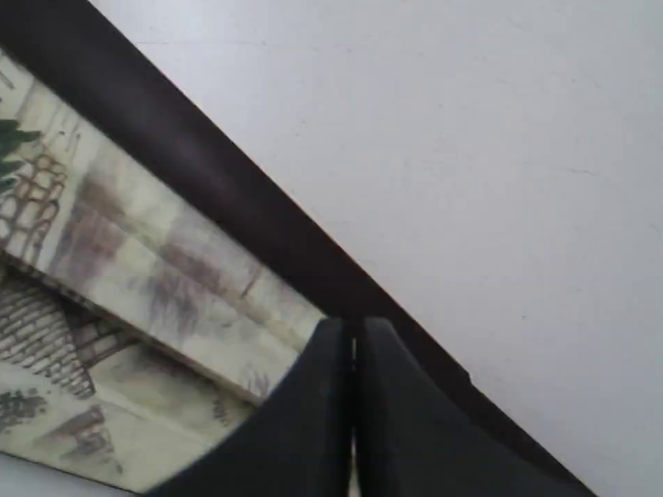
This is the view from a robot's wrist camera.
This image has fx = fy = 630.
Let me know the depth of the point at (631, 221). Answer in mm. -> 186 mm
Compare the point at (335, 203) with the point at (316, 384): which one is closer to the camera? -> the point at (316, 384)
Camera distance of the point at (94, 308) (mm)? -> 180 mm
